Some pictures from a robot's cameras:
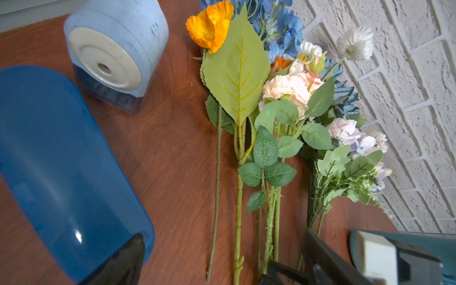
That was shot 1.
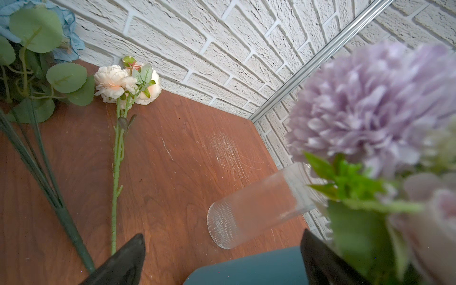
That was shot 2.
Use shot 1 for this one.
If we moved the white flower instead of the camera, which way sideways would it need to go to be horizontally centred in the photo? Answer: left
